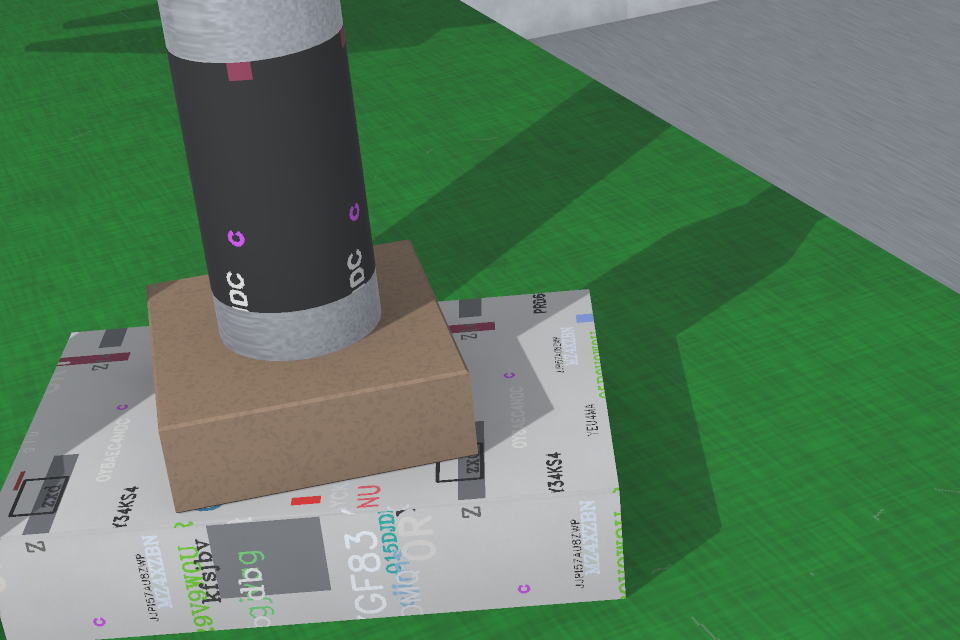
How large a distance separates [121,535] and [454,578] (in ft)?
0.29

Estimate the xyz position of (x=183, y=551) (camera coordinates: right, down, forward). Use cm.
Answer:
(-7.9, 6.2, 43.7)

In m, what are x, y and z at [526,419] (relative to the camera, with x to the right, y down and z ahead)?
(0.013, 0.028, 0.464)

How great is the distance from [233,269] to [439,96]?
38.4 centimetres

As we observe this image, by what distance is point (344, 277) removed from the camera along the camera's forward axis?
1.464ft

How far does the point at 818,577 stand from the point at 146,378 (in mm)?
211

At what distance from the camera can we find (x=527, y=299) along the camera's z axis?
53.0 cm

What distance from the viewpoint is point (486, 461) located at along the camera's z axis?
44.7cm

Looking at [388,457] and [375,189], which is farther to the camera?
[375,189]

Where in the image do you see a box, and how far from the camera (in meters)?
(308, 403), 0.431 meters

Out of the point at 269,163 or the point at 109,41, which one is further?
the point at 109,41

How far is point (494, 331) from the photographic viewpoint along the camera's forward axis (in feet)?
1.68

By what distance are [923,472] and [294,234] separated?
0.20m

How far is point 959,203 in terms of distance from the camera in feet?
8.09

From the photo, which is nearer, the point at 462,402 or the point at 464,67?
the point at 462,402

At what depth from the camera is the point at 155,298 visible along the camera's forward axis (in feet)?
1.62

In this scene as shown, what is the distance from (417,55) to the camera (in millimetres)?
869

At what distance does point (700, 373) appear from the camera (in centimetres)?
54.9
